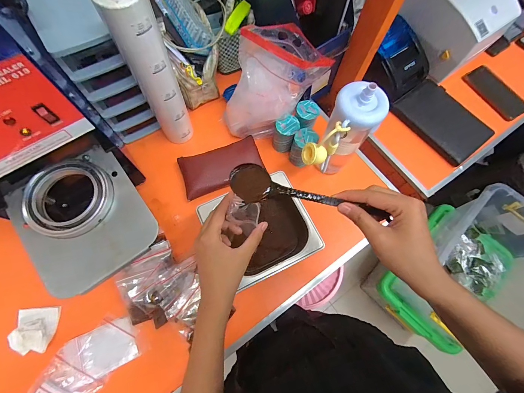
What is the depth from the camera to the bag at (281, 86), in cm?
51.1
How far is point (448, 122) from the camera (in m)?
0.599
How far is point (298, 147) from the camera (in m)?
0.534
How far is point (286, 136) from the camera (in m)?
0.536
